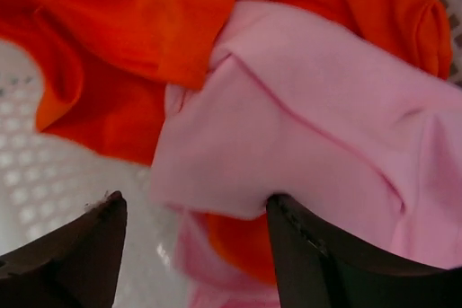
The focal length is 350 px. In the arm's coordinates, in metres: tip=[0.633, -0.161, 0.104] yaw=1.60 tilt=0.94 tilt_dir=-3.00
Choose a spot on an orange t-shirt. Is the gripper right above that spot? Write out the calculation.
Orange t-shirt: pixel (131, 7)
Where the gripper would land: (204, 195)
Gap right in the image ≈ -0.038 m
Gap up in the image ≈ 0.102 m
Image right, in the arm's axes = (cos(yaw), sin(yaw)) = (cos(1.60), sin(1.60)) = (-0.029, 1.000)
Image up, in the arm's axes = (-sin(yaw), cos(yaw)) = (-1.000, -0.029)
Move = gap right × image right + gap up × image up = -0.038 × (-0.029, 1.000) + 0.102 × (-1.000, -0.029) = (-0.101, -0.041) m
New position = tip + move = (0.633, -0.161) + (-0.101, -0.041) = (0.532, -0.202) m
Length of the move = √((-0.101)² + (-0.041)²) = 0.109 m
Lined up (within 0.02 m)? 0.109 ≥ 0.02, so no
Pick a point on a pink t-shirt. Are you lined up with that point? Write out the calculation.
Pink t-shirt: pixel (338, 115)
Where the gripper would land: (204, 195)
Gap right in the image ≈ 0.066 m
Gap up in the image ≈ 0.038 m
Image right, in the arm's axes = (cos(yaw), sin(yaw)) = (cos(1.60), sin(1.60)) = (-0.029, 1.000)
Image up, in the arm's axes = (-sin(yaw), cos(yaw)) = (-1.000, -0.029)
Move = gap right × image right + gap up × image up = 0.066 × (-0.029, 1.000) + 0.038 × (-1.000, -0.029) = (-0.040, 0.065) m
New position = tip + move = (0.633, -0.161) + (-0.040, 0.065) = (0.593, -0.096) m
Length of the move = √((-0.040)² + 0.065²) = 0.076 m
Lined up (within 0.02 m)? 0.076 ≥ 0.02, so no
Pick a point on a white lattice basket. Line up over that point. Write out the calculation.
White lattice basket: pixel (1, 133)
Where the gripper would land: (204, 195)
Gap right in the image ≈ -0.106 m
Gap up in the image ≈ 0.033 m
Image right, in the arm's axes = (cos(yaw), sin(yaw)) = (cos(1.60), sin(1.60)) = (-0.029, 1.000)
Image up, in the arm's axes = (-sin(yaw), cos(yaw)) = (-1.000, -0.029)
Move = gap right × image right + gap up × image up = -0.106 × (-0.029, 1.000) + 0.033 × (-1.000, -0.029) = (-0.030, -0.107) m
New position = tip + move = (0.633, -0.161) + (-0.030, -0.107) = (0.603, -0.268) m
Length of the move = √((-0.030)² + (-0.107)²) = 0.111 m
Lined up already (within 0.02 m)? 0.111 ≥ 0.02, so no
